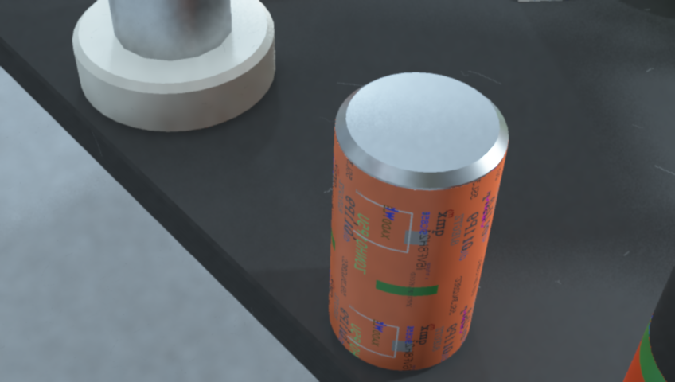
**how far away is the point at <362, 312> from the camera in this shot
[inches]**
Approximately 15.2in.

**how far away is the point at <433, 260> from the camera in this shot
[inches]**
Approximately 14.0in.

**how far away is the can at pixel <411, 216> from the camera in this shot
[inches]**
Approximately 13.3in.

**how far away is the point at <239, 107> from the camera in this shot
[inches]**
Approximately 20.7in.

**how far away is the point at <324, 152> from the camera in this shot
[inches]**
Approximately 20.2in.

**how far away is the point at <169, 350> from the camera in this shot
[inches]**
Approximately 48.1in.

